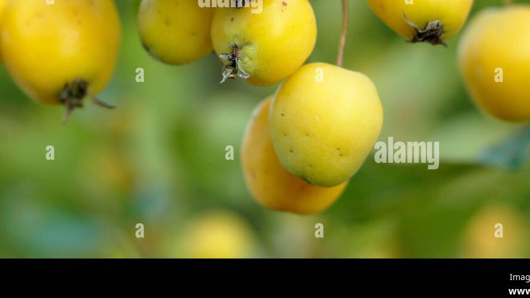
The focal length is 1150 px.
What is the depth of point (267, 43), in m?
0.20
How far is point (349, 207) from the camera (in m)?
0.29
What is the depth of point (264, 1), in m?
0.21
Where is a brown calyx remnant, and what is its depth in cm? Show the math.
Position in the image: (78, 97)
Edge pixels: (60, 94), (113, 105)
Apparent size = sqrt((113 - 60)^2 + (105 - 94)^2) = 54 px
Real size: about 1.1 cm
Depth = focal length * real size / apparent size = 1150 * 1.1 / 54 = 23.4 cm
